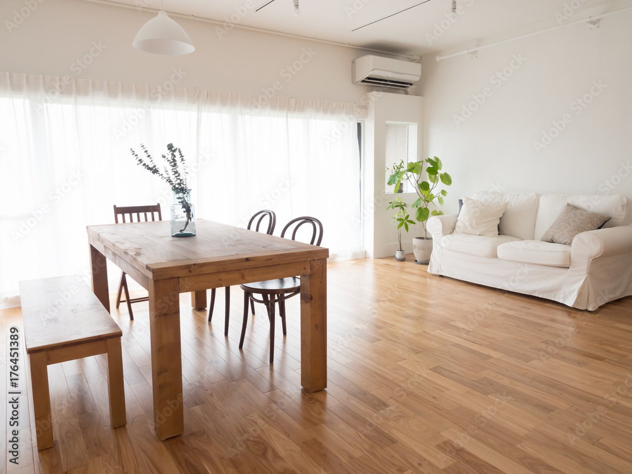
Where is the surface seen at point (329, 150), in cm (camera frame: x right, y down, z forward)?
(17, -111, 558)

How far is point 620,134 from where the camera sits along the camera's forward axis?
165 inches

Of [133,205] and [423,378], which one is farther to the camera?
[133,205]

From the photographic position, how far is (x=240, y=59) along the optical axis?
479 centimetres

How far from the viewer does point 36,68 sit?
3777 millimetres

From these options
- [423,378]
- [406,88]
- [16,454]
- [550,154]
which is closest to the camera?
[16,454]

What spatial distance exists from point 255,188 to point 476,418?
3.56 metres

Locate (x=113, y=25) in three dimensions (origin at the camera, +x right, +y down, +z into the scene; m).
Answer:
(-1.88, -1.96, 4.07)

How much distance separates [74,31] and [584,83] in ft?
16.1

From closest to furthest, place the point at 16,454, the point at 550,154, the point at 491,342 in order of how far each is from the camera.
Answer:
the point at 16,454
the point at 491,342
the point at 550,154

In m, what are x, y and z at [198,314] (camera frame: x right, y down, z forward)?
(-0.99, 0.65, 3.69)

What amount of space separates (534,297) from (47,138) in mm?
4594

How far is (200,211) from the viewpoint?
182 inches

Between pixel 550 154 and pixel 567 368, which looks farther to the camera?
pixel 550 154

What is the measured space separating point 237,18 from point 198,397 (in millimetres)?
3784

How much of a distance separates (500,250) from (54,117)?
13.9 feet

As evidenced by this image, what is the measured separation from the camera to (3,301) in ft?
12.4

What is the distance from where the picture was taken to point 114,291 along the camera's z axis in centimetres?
428

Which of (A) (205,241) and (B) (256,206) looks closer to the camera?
(A) (205,241)

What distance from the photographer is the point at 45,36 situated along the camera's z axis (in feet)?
12.5

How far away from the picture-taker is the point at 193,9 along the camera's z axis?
4.21 metres

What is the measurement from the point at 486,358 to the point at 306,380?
119 centimetres

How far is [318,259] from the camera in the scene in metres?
2.27
